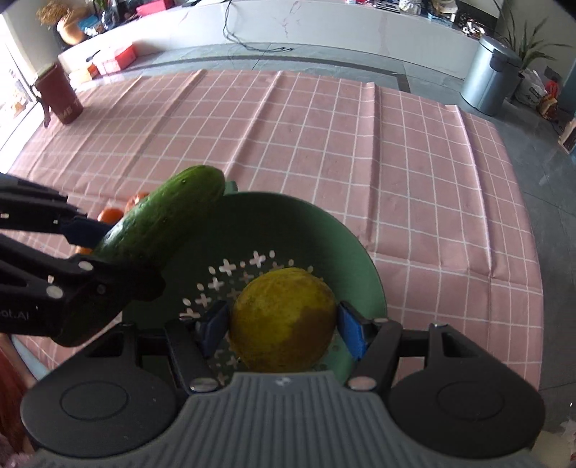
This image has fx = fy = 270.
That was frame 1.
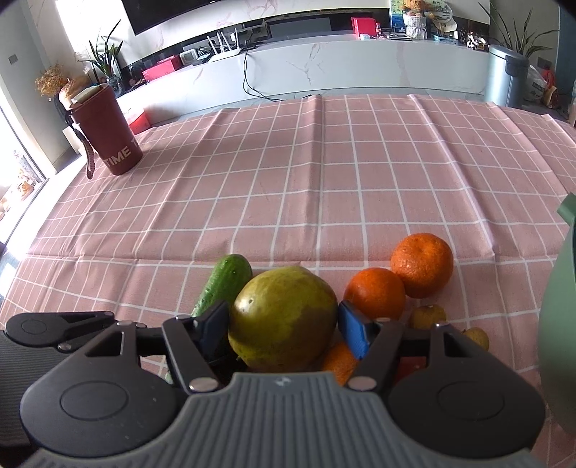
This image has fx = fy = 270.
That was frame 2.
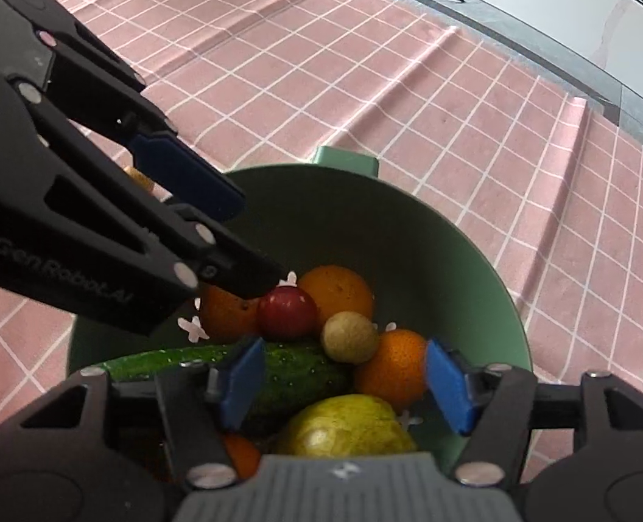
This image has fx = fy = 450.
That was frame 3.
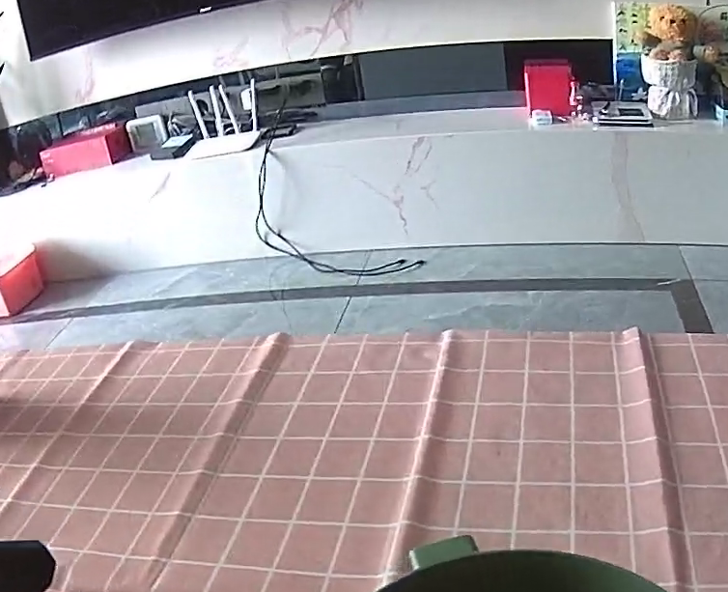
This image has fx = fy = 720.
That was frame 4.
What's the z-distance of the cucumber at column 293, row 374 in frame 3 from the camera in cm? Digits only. 19.9
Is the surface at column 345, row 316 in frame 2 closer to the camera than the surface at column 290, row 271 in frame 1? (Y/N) Y
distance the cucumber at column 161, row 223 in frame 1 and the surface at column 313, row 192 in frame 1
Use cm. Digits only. 21.0
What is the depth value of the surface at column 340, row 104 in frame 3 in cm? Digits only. 36.2
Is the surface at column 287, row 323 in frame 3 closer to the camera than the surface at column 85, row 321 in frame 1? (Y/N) N
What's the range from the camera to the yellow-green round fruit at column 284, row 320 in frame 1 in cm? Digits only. 12.1
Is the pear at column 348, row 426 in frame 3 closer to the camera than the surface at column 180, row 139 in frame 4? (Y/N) Y
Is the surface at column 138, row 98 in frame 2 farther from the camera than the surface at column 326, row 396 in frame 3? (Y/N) Y
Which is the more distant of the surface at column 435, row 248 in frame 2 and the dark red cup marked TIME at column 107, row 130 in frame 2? dark red cup marked TIME at column 107, row 130 in frame 2
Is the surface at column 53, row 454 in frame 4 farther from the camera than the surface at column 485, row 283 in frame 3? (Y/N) Y
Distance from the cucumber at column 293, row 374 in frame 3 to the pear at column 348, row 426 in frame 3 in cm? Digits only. 3.4
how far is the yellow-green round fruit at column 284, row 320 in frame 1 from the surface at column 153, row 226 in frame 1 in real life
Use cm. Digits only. 7.9
